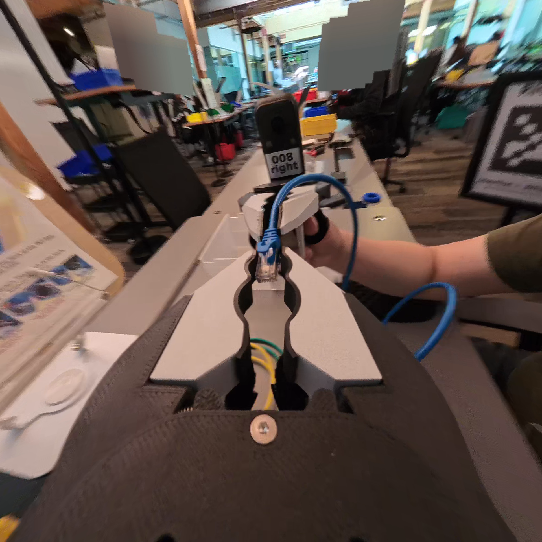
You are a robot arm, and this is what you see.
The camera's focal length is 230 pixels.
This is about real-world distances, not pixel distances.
How far is pixel (161, 286) from pixel (404, 470)? 25 inches
What distance is pixel (117, 341) from the camera at? 18 inches
i need the depth for pixel (347, 247) 13 inches
Depth comparison between pixel (302, 343) and pixel (161, 286): which is farther? pixel (161, 286)
